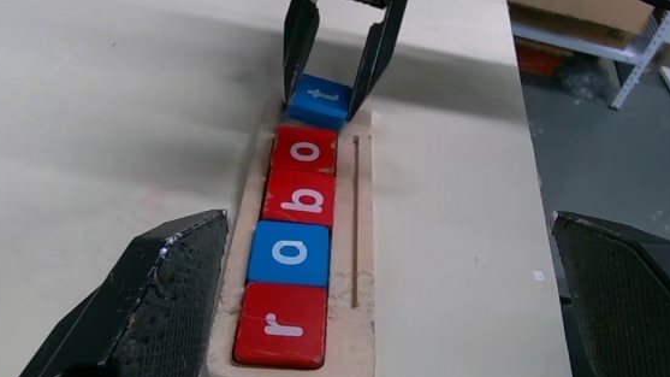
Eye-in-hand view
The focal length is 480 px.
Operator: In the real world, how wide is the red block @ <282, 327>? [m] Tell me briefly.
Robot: A grasp on the red block @ <282, 327> requires a jaw opening of about 0.031 m.
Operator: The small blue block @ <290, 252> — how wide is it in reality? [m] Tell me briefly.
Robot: The span of the small blue block @ <290, 252> from edge to edge is 0.031 m.
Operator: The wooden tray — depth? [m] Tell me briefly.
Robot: The wooden tray has a depth from the camera of 0.170 m.
